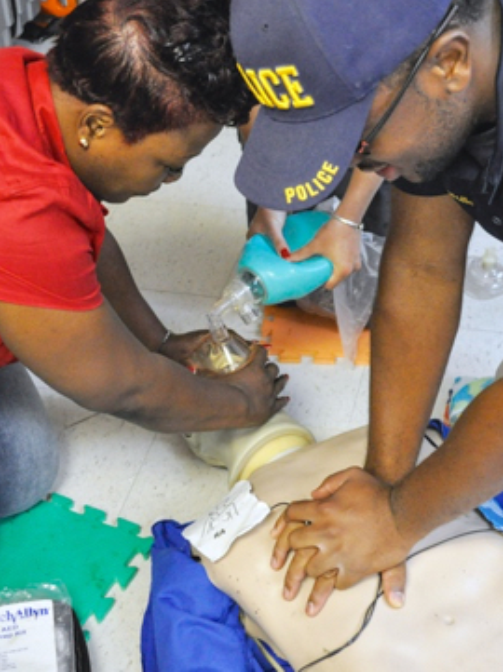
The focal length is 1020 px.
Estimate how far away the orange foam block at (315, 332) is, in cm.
242.2
